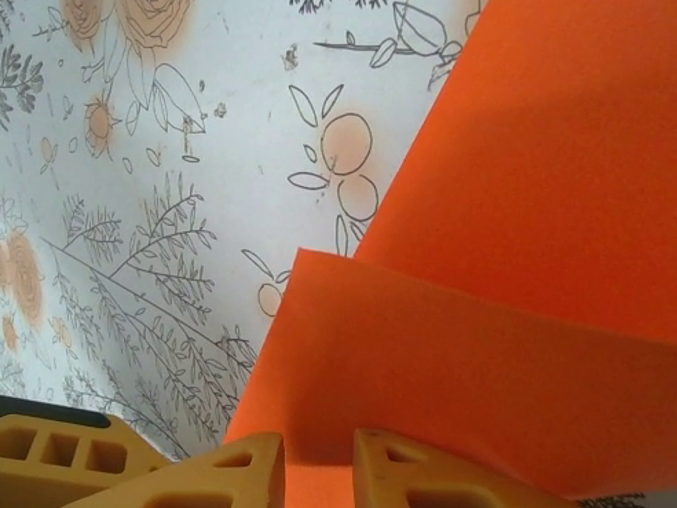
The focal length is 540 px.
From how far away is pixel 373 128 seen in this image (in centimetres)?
9.6

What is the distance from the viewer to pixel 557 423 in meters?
0.070

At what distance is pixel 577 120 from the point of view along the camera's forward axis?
2.63 inches

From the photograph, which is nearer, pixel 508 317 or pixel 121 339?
pixel 508 317

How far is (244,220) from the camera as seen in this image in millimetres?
126

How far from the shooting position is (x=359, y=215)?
0.334ft

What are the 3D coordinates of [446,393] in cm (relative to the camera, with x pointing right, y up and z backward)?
(1.5, -2.0, -7.7)

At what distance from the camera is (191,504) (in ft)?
0.234

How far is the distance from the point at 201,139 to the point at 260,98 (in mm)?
25

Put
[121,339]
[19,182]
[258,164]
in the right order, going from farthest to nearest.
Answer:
[19,182]
[121,339]
[258,164]

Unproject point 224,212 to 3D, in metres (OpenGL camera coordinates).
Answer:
(-0.028, 0.010, -0.131)

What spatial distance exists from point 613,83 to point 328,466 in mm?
73

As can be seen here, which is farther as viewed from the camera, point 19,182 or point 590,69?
point 19,182

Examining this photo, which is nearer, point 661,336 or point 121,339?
point 661,336

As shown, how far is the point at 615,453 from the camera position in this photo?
69 mm

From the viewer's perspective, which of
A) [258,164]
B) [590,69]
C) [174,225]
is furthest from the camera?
[174,225]

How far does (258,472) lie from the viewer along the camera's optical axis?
0.074 m

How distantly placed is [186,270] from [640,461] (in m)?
0.114

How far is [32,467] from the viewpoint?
12.9cm

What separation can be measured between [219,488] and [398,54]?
0.072m

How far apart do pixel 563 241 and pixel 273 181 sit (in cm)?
6.5

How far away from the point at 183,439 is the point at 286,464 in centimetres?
7.9

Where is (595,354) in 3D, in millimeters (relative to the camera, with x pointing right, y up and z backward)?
(30, -12, -65)
